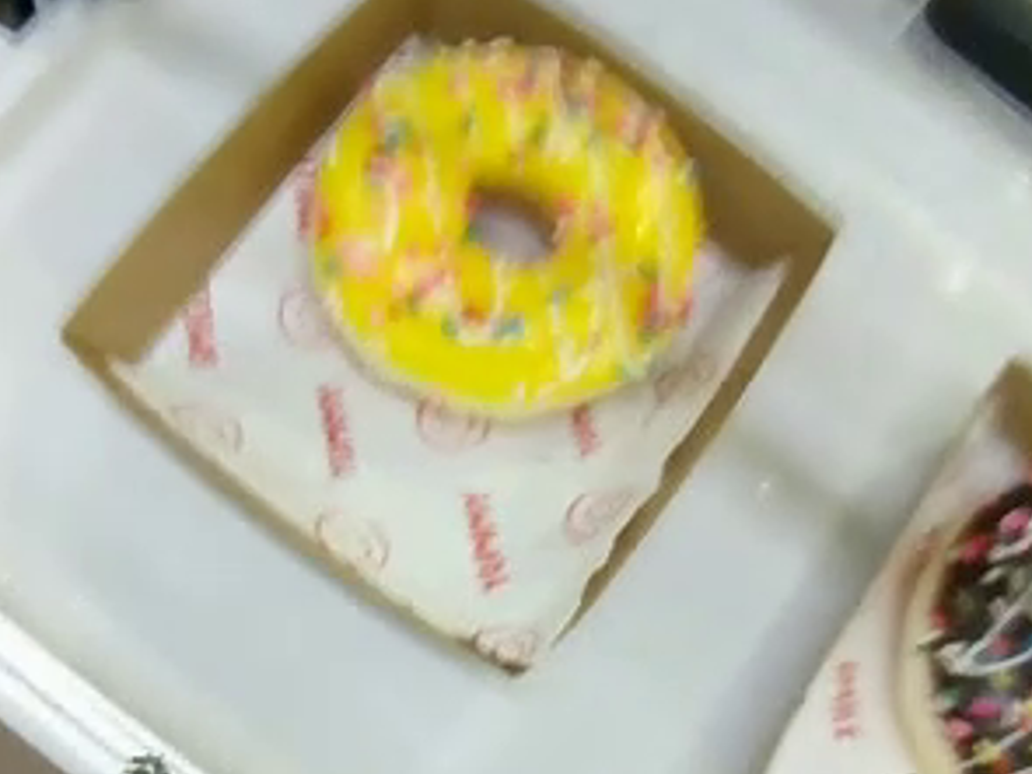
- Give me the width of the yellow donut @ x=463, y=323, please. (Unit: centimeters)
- 9.1 cm
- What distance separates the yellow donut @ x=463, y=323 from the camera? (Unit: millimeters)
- 280 mm
